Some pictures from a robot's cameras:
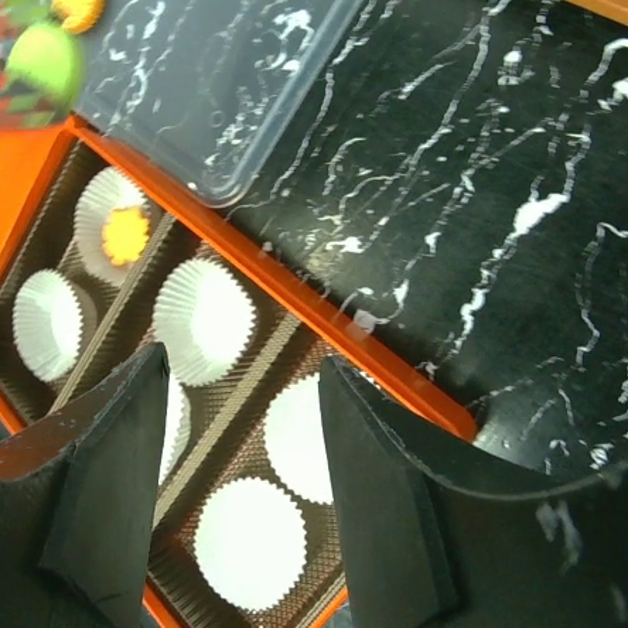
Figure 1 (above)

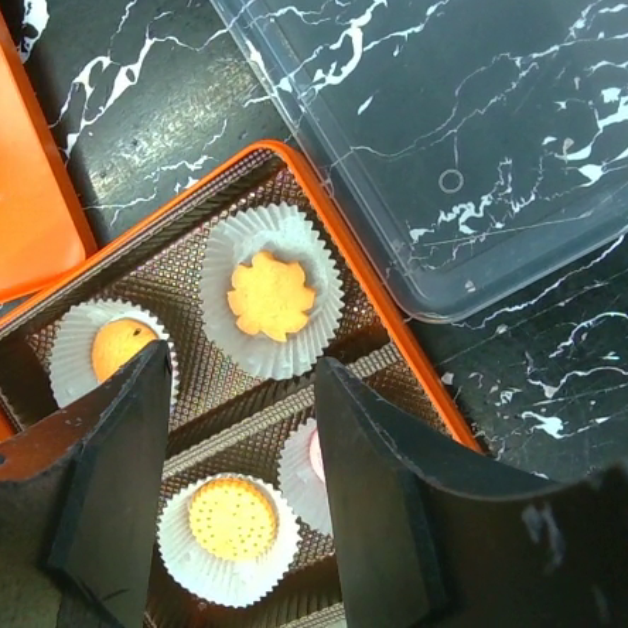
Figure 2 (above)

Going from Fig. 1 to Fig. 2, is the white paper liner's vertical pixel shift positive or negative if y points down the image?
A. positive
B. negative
B
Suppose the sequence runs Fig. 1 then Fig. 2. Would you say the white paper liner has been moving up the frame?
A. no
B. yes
B
